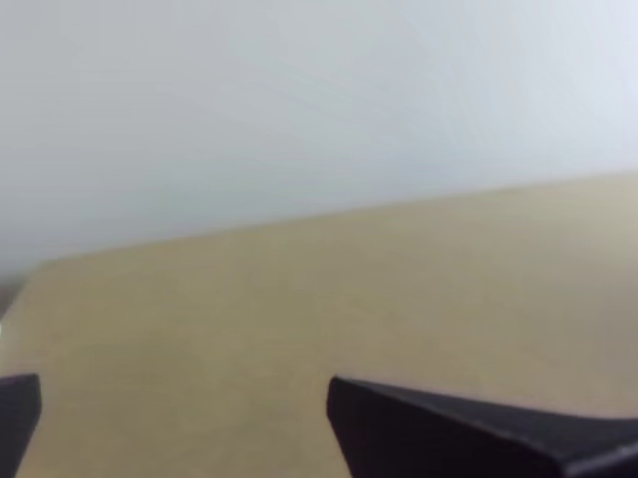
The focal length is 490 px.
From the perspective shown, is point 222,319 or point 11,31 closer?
point 222,319

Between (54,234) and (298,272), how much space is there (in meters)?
0.428

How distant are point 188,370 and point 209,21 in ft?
1.513

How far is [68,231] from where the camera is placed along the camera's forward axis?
25.09 inches

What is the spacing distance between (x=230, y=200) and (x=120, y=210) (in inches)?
6.18

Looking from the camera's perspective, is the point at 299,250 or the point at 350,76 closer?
the point at 299,250

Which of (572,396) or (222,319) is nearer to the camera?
(572,396)

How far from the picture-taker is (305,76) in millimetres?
625

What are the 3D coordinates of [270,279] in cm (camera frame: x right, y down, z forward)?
(-4.0, 3.4, 40.5)

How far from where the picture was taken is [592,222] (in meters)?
0.472

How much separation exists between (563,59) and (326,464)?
2.416 ft

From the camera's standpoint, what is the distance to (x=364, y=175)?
69.4cm

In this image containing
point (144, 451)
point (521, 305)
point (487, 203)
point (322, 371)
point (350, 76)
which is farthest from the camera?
point (350, 76)

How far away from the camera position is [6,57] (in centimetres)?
52.6

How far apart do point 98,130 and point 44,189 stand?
0.396ft

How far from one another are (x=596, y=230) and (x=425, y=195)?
0.307 meters

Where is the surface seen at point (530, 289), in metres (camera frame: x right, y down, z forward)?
(0.170, 0.036, 0.360)

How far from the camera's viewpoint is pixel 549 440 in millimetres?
56

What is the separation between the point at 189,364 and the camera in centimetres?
30.0

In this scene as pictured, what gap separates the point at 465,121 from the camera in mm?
694

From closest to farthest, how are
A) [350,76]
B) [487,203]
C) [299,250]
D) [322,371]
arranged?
[322,371]
[299,250]
[487,203]
[350,76]

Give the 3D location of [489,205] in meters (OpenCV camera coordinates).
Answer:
(0.196, -0.039, 0.533)

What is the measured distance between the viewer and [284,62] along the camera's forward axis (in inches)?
24.08
